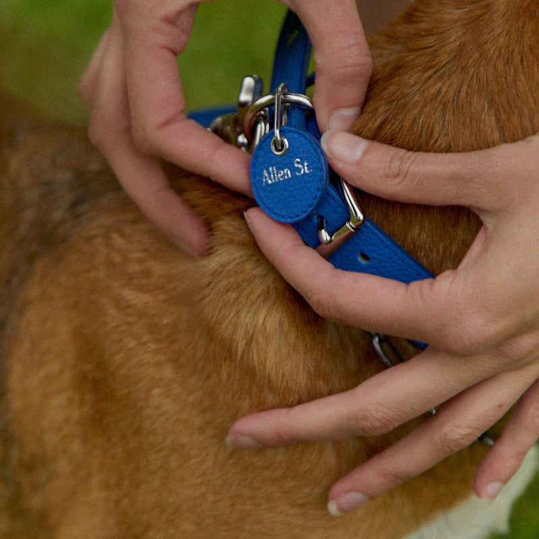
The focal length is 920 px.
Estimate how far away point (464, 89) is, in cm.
29.8
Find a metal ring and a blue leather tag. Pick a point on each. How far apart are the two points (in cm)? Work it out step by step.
Metal ring: pixel (270, 102), depth ≈ 31.3 cm
Blue leather tag: pixel (289, 176), depth ≈ 30.9 cm
Gap in the image plane ≈ 2.6 cm
Depth gap = 31.3 − 30.9 = 0.4 cm
Straight-line distance = √(gap in the image plane² + depth gap²) = √(2.6² + 0.4²) = 2.6 cm
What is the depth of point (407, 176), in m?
0.296
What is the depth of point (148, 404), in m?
0.346
